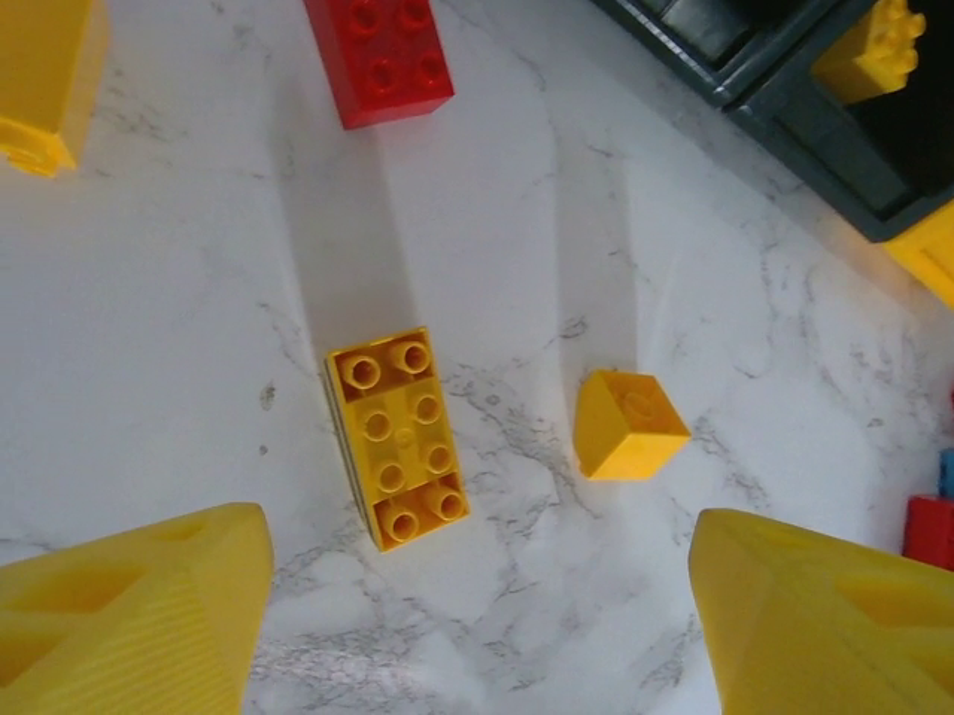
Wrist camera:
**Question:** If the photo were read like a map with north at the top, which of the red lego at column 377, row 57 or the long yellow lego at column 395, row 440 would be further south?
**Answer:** The long yellow lego.

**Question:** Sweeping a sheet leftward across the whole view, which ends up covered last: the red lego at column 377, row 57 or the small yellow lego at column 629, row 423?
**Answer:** The red lego.

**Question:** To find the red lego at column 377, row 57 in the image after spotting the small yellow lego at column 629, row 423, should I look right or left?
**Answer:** Left.

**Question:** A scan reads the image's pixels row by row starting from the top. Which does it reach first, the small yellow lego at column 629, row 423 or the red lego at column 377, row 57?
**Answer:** The red lego.

